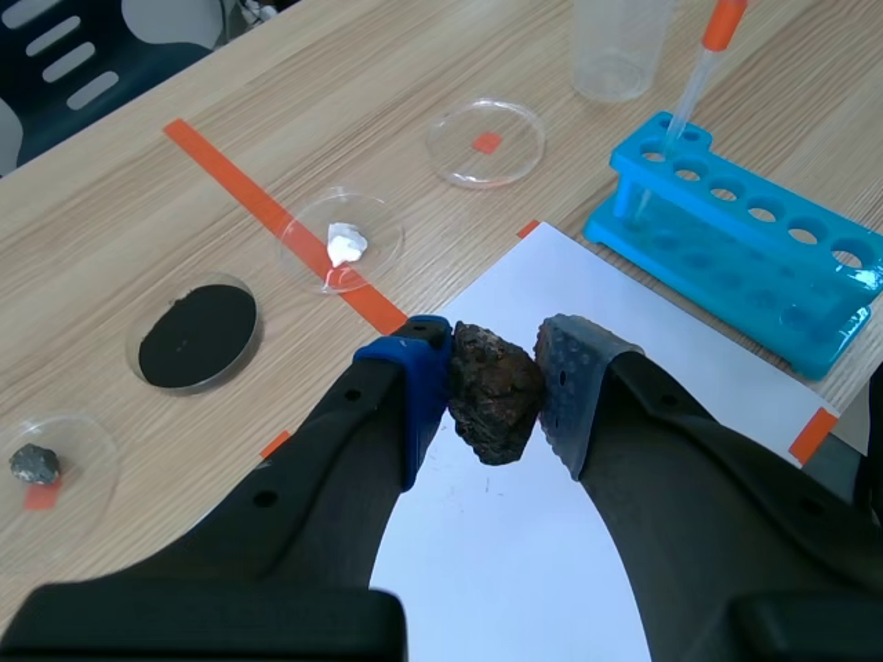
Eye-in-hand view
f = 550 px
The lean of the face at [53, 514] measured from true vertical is 90 degrees.
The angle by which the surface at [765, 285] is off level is 3 degrees.
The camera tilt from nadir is 31 degrees.
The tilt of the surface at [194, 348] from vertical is 88 degrees.
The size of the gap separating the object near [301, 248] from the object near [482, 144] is 1.9 inches.
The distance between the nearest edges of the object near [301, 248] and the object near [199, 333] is 1.1 inches.
